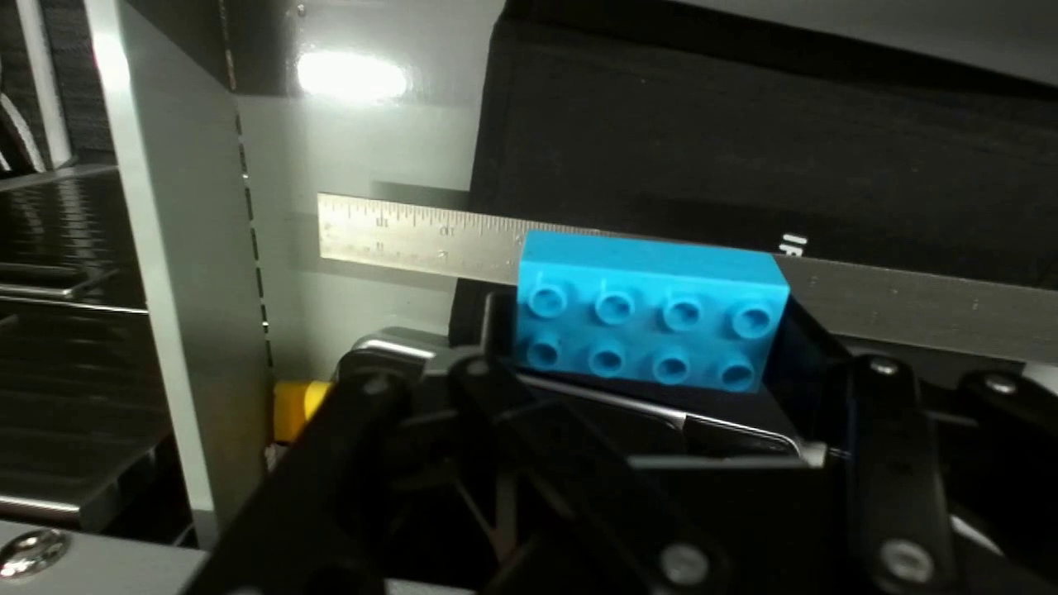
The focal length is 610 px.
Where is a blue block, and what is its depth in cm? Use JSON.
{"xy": [650, 311], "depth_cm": 14.7}
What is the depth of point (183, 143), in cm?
21.2
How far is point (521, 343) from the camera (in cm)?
15.1
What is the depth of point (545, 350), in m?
0.152
